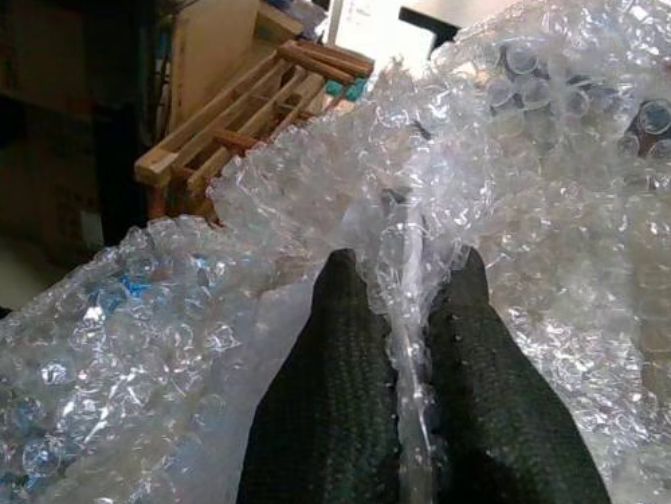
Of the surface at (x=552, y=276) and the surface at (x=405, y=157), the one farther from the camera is the surface at (x=552, y=276).
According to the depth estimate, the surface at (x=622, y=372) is 11.3 centimetres from the camera.
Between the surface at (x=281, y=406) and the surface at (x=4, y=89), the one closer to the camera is the surface at (x=281, y=406).
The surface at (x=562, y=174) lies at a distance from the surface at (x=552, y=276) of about 2.3 centimetres.
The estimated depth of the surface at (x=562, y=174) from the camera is 11.6 centimetres.
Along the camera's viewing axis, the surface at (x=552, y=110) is 11.0 centimetres out.
